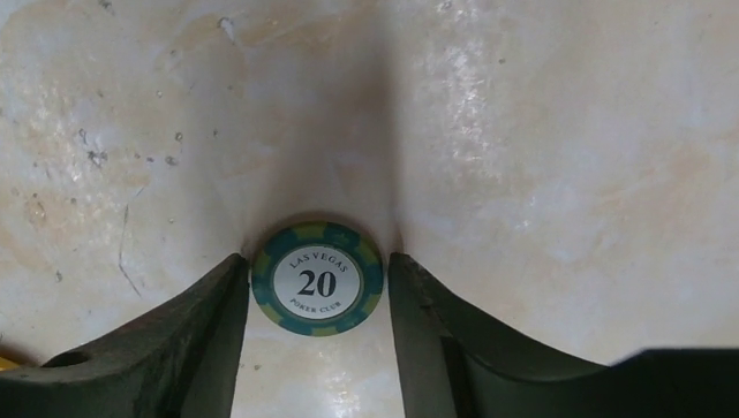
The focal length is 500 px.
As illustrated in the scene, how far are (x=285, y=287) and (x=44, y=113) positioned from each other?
3.19 inches

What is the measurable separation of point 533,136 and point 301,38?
6.8 centimetres

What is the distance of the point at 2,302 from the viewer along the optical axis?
0.15m

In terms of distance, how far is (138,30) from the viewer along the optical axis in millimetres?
119

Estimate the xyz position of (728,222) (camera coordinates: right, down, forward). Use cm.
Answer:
(10.7, 0.4, 15.6)

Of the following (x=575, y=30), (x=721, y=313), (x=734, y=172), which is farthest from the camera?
(x=721, y=313)

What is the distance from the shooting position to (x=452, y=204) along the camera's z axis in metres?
0.15

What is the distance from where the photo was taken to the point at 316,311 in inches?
5.85

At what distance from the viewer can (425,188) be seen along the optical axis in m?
0.14

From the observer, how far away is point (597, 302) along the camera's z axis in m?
0.17

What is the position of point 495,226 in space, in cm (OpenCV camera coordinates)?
(3.7, 0.5, 15.1)

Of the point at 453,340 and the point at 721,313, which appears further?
the point at 721,313

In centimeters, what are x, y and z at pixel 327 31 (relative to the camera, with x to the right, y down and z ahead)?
(-1.1, -4.4, 12.3)

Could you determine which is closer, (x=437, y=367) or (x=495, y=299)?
(x=437, y=367)

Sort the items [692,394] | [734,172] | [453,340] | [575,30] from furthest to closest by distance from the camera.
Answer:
[734,172], [575,30], [453,340], [692,394]

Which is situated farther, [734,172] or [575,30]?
[734,172]

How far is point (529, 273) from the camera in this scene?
0.520 ft

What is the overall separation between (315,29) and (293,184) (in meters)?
0.04

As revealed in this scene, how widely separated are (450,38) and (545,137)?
0.04 m

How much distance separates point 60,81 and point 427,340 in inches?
4.38

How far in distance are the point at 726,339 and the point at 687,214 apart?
54 mm

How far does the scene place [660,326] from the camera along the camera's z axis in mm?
171

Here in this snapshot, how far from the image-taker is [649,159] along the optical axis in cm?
14.5
